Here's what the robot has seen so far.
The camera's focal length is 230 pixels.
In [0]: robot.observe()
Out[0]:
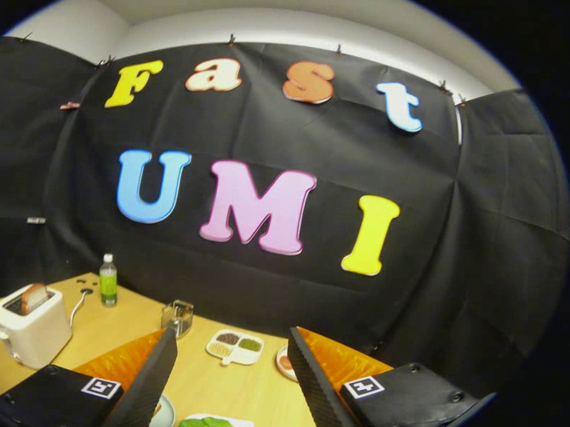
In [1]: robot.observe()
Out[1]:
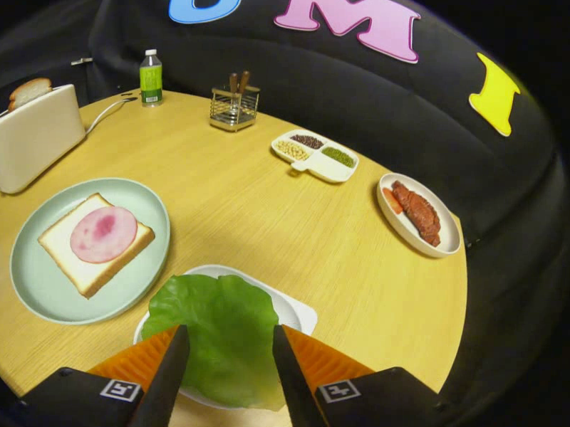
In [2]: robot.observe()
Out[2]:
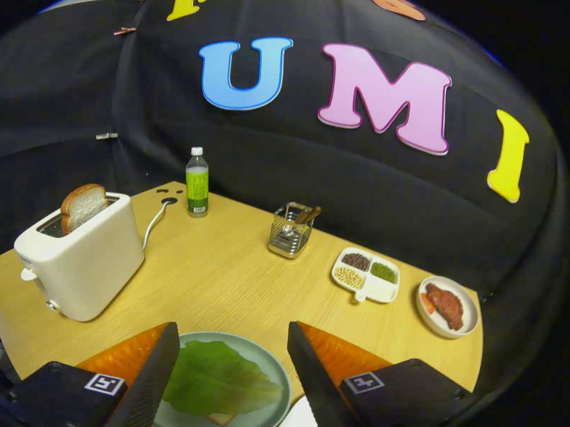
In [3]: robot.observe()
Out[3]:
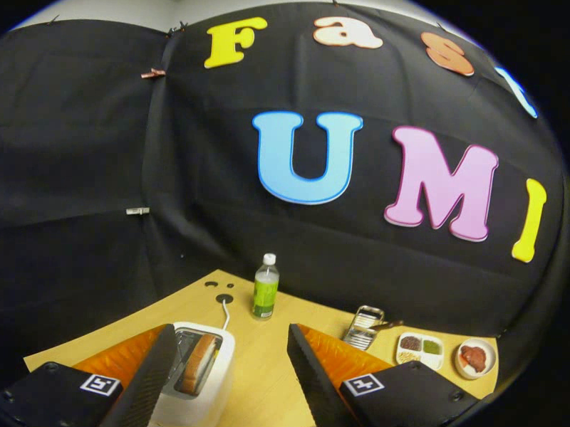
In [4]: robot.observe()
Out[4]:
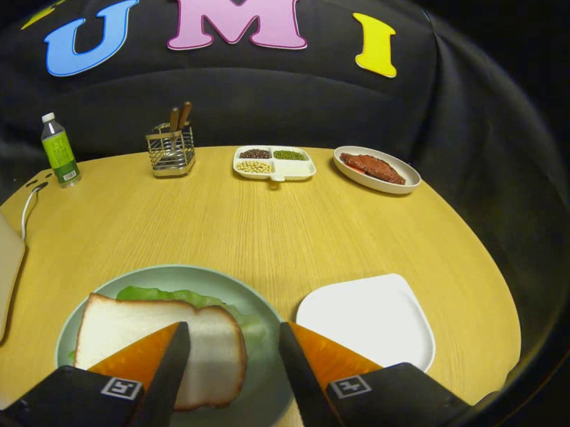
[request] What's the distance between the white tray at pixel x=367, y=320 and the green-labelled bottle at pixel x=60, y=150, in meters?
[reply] It's about 0.650m.
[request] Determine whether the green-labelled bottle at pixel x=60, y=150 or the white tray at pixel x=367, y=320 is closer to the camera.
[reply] I'd say the white tray.
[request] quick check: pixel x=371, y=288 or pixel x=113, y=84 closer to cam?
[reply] Pixel x=371, y=288.
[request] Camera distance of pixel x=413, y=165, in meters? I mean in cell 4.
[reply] Roughly 0.761m.
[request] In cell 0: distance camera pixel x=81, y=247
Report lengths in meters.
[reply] 0.763m from the camera.
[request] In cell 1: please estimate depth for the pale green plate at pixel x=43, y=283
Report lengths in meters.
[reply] That's 0.126m.
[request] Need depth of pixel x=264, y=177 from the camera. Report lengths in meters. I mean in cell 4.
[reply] About 0.410m.
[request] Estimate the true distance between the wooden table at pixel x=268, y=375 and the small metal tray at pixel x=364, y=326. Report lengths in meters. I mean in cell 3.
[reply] About 0.276m, straight-line.
